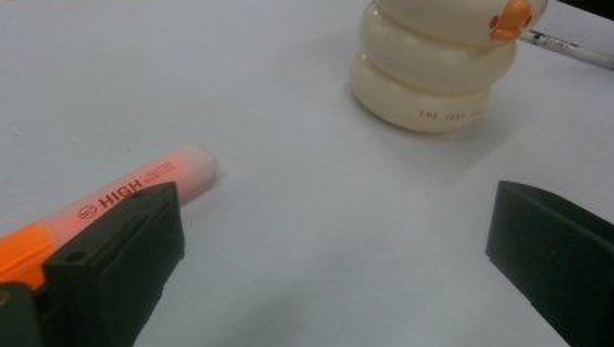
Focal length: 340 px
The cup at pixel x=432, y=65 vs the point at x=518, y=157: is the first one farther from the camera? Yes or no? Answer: No.
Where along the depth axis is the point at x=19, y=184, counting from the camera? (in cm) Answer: ~16.7 centimeters.
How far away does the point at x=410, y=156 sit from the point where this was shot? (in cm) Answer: ~22.2 centimeters.
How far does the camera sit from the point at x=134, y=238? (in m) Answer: ~0.067 meters.
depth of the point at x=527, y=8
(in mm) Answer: ~175 millimeters.
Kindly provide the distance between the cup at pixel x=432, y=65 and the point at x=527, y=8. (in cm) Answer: ~5.1 centimeters.
